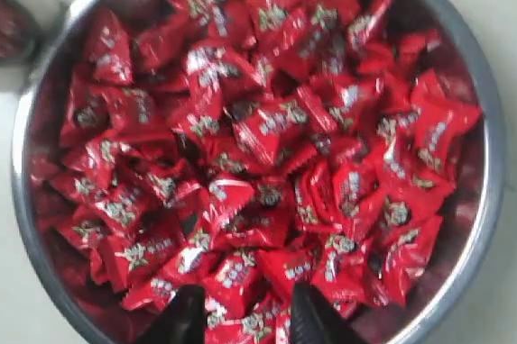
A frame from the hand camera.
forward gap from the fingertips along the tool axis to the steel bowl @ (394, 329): 6 centimeters.
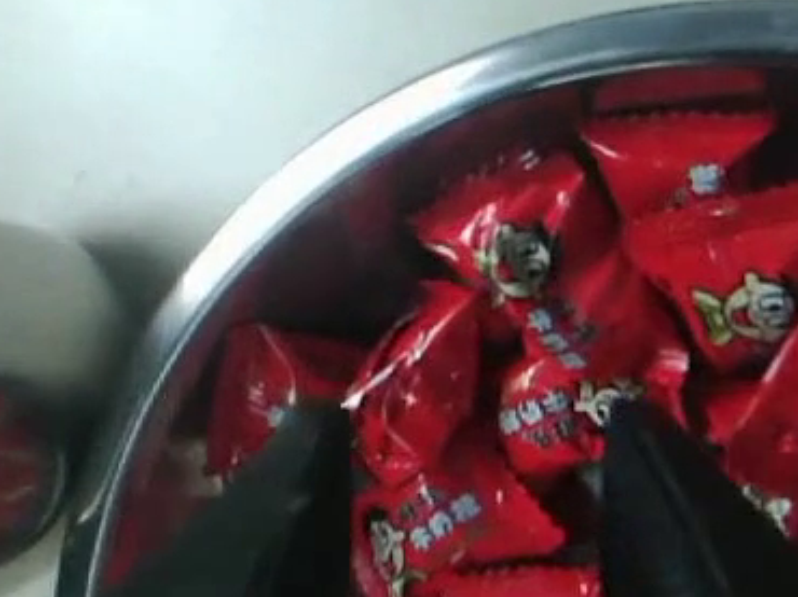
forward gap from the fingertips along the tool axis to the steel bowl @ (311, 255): 6 centimeters.
